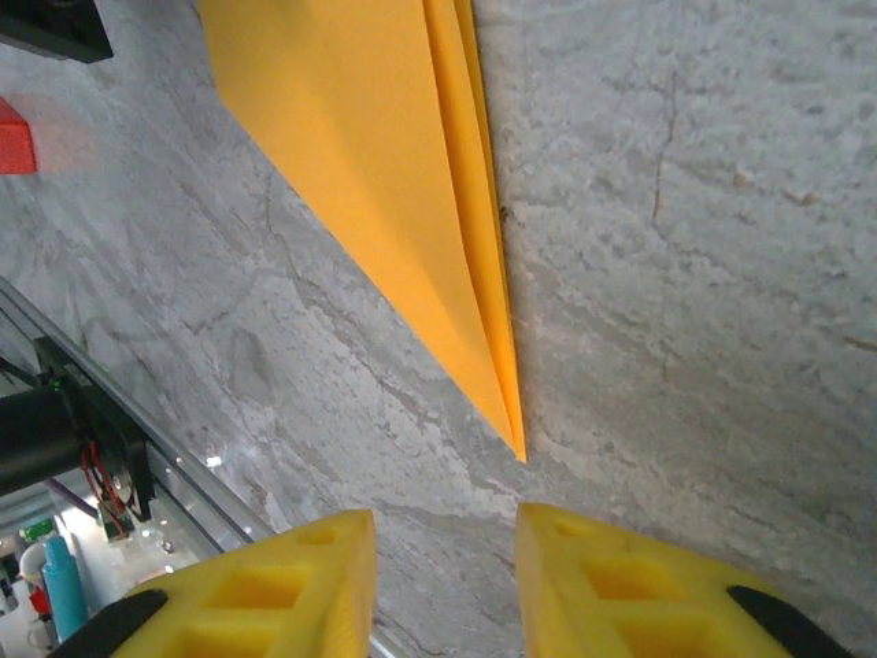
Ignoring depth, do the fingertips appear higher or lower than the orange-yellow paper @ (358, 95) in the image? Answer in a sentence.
The fingertips are lower in the image.
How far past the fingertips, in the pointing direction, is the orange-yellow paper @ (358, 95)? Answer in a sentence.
The approach-axis offset between the TCP and the orange-yellow paper @ (358, 95) is 5.8 centimetres.
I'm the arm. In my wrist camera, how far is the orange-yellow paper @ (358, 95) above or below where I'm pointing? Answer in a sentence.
To line the gripper up with the orange-yellow paper @ (358, 95) in its own frame, it must move 6.9 centimetres up.
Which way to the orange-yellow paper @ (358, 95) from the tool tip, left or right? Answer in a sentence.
Relative to my fingers, the orange-yellow paper @ (358, 95) is on my left.
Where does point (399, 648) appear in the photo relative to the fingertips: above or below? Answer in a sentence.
Point (399, 648) appears below the fingertips in the photo.
